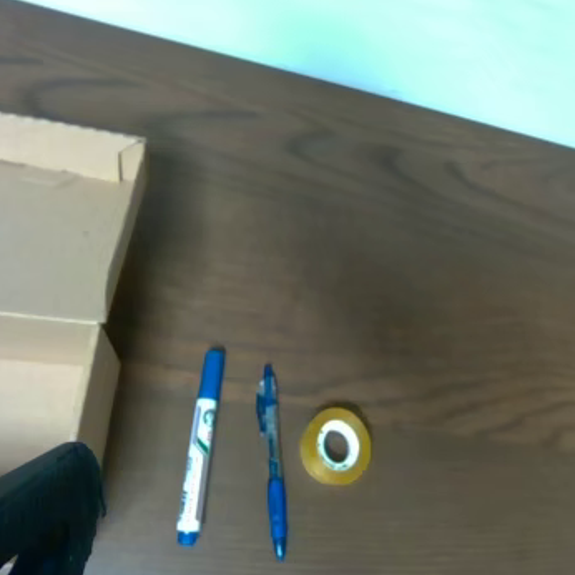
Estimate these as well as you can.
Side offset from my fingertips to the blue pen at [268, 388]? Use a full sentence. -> The side offset from the fingertips to the blue pen at [268, 388] works out to 7.4 cm left.
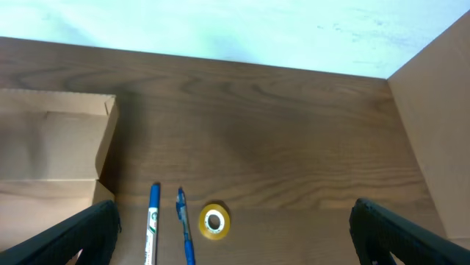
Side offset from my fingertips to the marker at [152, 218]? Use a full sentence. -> The side offset from the fingertips to the marker at [152, 218] works out to 13.5 cm left.
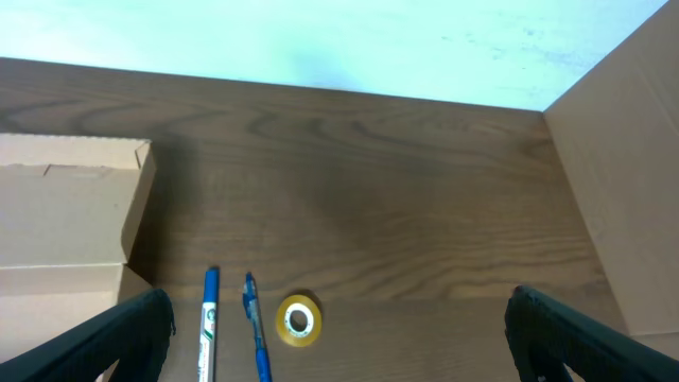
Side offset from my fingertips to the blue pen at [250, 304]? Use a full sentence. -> The side offset from the fingertips to the blue pen at [250, 304] works out to 10.5 cm left.
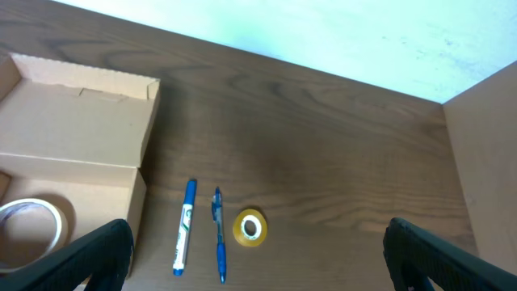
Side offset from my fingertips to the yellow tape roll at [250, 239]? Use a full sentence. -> The side offset from the fingertips to the yellow tape roll at [250, 239] works out to 1.0 cm left.
